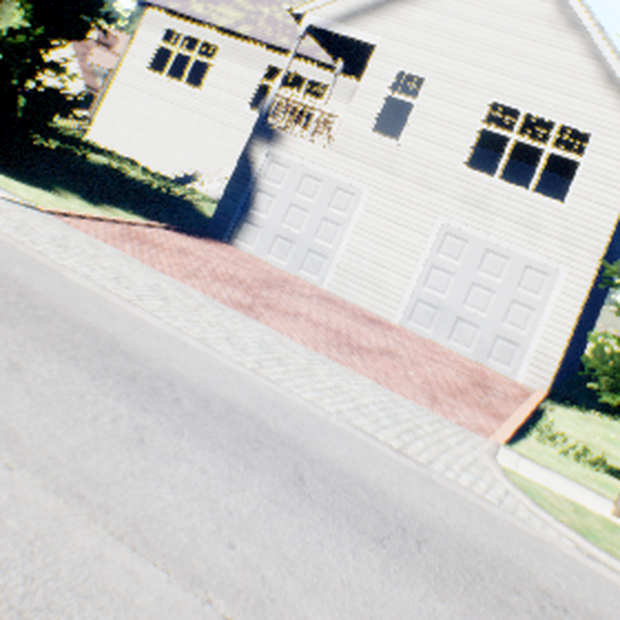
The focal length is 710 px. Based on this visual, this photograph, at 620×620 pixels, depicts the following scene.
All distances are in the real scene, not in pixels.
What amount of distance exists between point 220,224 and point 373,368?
29.3 ft

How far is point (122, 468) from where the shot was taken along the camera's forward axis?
5.16 metres

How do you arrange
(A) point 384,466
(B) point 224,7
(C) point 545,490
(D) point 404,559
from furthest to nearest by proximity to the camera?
(B) point 224,7
(C) point 545,490
(A) point 384,466
(D) point 404,559

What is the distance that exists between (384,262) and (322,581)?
14.0 meters

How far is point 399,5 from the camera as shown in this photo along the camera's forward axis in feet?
60.7

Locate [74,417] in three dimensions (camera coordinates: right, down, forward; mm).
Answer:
(-1675, 721, 5640)

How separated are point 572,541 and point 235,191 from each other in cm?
1454

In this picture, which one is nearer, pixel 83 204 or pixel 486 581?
pixel 486 581

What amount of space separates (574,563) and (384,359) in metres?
7.04

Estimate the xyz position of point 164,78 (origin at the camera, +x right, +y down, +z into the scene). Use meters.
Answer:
(-5.61, -9.16, 27.50)

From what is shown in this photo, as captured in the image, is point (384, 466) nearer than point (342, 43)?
Yes

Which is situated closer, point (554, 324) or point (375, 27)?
point (554, 324)

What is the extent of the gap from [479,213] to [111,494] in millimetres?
14210

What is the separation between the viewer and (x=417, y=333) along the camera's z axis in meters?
17.9

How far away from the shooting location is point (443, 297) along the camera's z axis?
1770 cm

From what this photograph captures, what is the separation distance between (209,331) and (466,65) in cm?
1139

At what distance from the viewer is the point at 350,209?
741 inches

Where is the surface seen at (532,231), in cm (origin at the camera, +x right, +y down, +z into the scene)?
(550, -195, 1682)

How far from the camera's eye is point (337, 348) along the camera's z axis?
13.4m

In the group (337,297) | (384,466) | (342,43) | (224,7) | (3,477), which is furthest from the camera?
(224,7)

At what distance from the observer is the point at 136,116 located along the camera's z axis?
2790 centimetres

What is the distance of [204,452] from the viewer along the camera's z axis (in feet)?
19.7

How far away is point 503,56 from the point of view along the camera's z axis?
17292 mm
